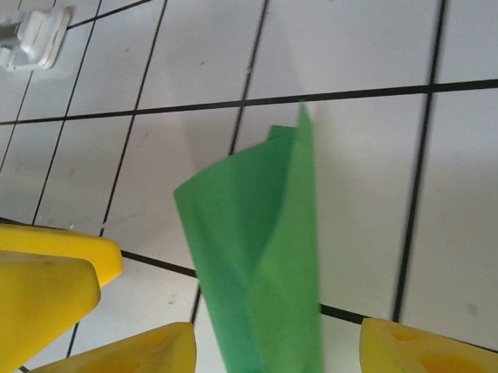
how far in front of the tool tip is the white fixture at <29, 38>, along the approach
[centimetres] 30.5 centimetres
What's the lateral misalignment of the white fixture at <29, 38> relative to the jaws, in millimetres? Left by 237 millimetres
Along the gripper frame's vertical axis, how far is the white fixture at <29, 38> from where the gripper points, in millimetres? Up by 75 millimetres
